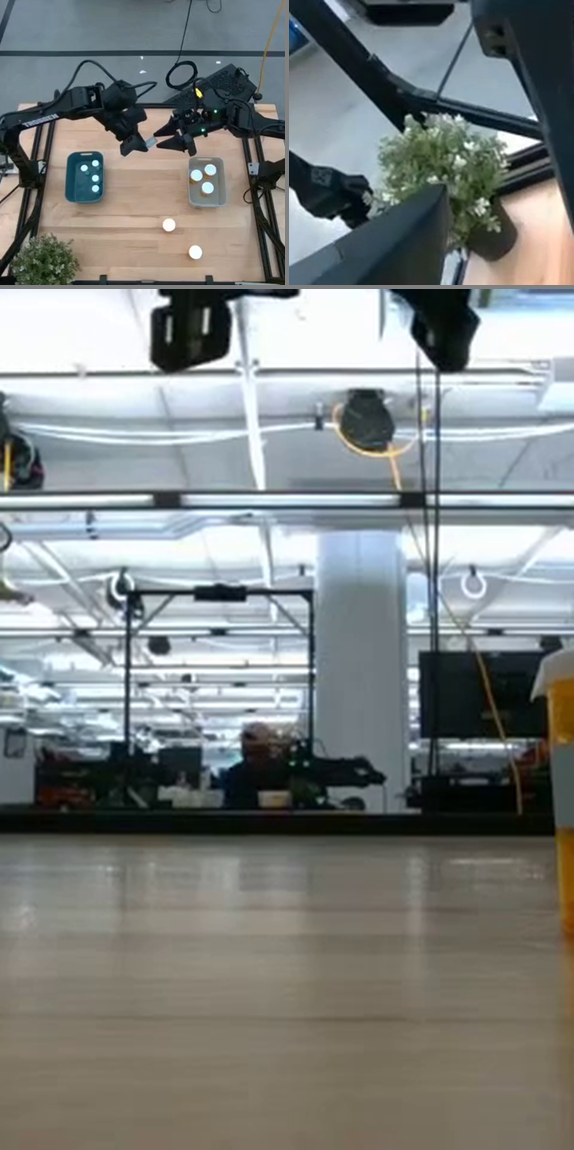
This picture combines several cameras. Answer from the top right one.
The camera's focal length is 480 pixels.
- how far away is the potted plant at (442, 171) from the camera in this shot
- 56.3 cm.
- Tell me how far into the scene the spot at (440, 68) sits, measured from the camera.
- 373.4 cm.
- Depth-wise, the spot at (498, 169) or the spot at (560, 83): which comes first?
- The spot at (560, 83).
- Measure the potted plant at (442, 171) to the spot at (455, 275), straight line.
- 20.5 cm.
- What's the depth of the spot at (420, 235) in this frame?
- 8.7 cm.
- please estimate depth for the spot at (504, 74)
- 308.1 cm.
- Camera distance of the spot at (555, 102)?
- 13.9 cm.
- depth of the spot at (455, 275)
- 69.4 cm.
